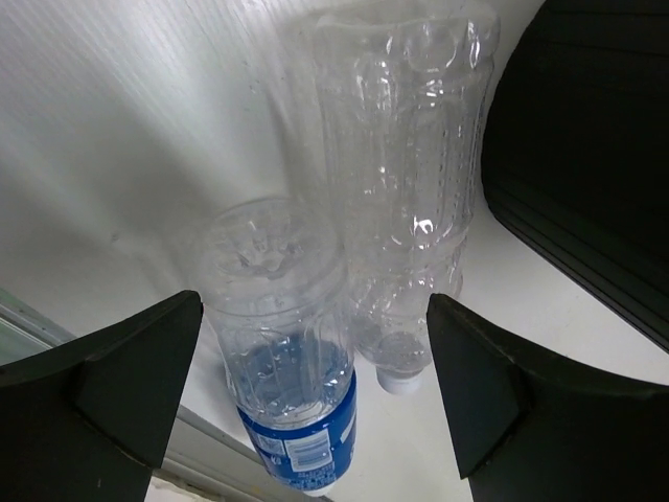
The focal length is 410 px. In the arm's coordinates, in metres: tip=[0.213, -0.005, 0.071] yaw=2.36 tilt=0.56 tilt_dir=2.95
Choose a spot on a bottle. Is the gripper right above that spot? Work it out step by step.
Bottle: pixel (270, 271)
Spot straight below the gripper: (258, 228)
Offset right in the picture ≈ 0.003 m
Offset up in the picture ≈ -0.024 m
Picture right, in the arm's axes = (cos(yaw), sin(yaw)) = (cos(2.36), sin(2.36)) = (-0.710, 0.704)
Picture up, in the arm's axes = (-sin(yaw), cos(yaw)) = (-0.704, -0.710)
Move = offset right * picture right + offset up * picture up = 0.003 * (-0.710, 0.704) + (-0.024) * (-0.704, -0.710) = (0.015, 0.019) m
Goal = tip + move = (0.213, -0.005) + (0.015, 0.019) = (0.228, 0.014) m
Length of the move = sqrt(0.015^2 + 0.019^2) = 0.024 m
Lined up (within 0.02 m)? 0.024 >= 0.02, so no
